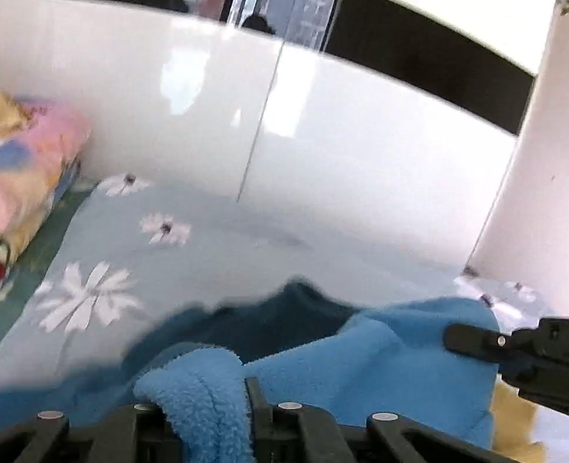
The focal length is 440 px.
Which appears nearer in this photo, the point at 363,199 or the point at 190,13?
the point at 190,13

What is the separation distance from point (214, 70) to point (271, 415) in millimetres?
1420

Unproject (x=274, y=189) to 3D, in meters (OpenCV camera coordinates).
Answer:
(-0.033, -0.149, 1.570)

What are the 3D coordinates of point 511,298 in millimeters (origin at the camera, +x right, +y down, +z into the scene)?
(782, 204, 1352)

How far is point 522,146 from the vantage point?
303.2 centimetres

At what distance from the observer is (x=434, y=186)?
1.667 metres

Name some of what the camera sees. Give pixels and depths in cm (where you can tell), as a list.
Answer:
- two-tone blue fleece garment (369, 374)
- bed (221, 250): 96.4 cm

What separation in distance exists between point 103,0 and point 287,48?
627 mm

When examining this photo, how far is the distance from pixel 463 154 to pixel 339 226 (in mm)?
585

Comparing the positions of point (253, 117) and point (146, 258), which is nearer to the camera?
point (146, 258)

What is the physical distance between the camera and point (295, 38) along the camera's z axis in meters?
1.383

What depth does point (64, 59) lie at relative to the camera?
126.3cm

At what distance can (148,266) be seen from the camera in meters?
0.806

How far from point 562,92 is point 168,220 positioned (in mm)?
2994

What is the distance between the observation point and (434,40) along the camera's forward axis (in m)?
1.453

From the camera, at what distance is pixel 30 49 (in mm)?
1222

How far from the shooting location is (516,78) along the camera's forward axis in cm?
154.6
